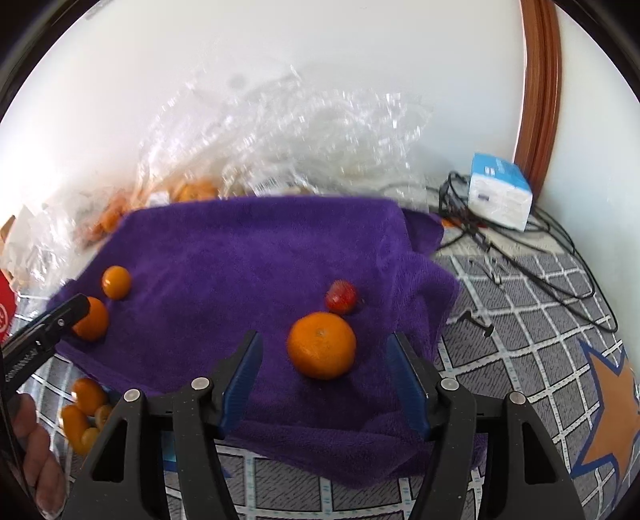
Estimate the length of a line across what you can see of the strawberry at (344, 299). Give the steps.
Physical span ~ 2.1 cm
Edges: (327, 291), (355, 305)
Apparent span = sqrt((355 - 327)**2 + (305 - 291)**2) = 31 px
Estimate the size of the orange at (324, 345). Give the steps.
Physical span ~ 4.0 cm
Edges: (287, 340), (356, 350)
Apparent span = sqrt((356 - 287)**2 + (350 - 340)**2) = 70 px
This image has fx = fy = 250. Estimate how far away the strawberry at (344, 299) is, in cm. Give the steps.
Distance from the camera = focal length * physical span / apparent span = 250 * 2.1 / 31 = 16.9 cm
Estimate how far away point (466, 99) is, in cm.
28.5
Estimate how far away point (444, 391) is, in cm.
6.7
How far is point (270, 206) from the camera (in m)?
0.237
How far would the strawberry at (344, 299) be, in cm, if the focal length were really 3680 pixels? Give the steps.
Distance from the camera = focal length * physical span / apparent span = 3680 * 2.1 / 31 = 249.3 cm
